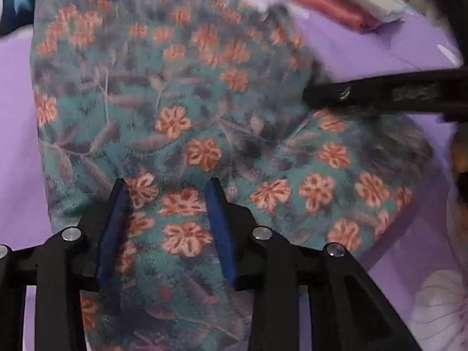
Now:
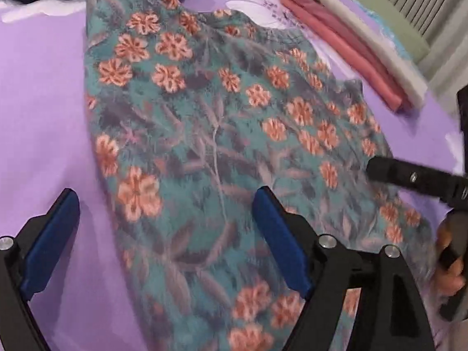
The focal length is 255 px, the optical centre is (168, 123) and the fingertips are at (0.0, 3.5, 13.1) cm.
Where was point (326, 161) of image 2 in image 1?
[231, 70]
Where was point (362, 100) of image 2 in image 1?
[284, 22]
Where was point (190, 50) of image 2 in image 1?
[101, 18]
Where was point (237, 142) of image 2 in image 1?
[129, 64]
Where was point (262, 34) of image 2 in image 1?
out of view
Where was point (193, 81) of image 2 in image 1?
[102, 36]
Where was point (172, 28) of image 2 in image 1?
[87, 9]
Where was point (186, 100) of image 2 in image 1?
[93, 49]
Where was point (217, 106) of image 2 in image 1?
[122, 47]
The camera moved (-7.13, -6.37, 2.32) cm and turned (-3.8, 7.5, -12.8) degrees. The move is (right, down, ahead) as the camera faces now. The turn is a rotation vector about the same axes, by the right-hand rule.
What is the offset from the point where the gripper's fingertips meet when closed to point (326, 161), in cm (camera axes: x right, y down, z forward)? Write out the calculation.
Same point in image 1: (231, 70)
Lens distortion: too large to triangulate
Depth ≈ 13.9 cm
Right of the camera ≈ 10.1 cm
Down from the camera ≈ 2.4 cm
From the fingertips = (right, down, depth) − fingertips = (10.1, 2.4, 13.9) − (0.0, 3.5, 13.1) = (10.1, -1.1, 0.8) cm
Between the fingers? no
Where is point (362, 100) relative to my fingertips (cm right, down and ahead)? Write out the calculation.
Same point in image 1: (284, 22)
Lens distortion: too large to triangulate
Depth ≈ 17.9 cm
Right of the camera ≈ 17.4 cm
Down from the camera ≈ -2.1 cm
From the fingertips = (right, down, depth) − fingertips = (17.4, -2.1, 17.9) − (0.0, 3.5, 13.1) = (17.4, -5.6, 4.8) cm
Between the fingers? no
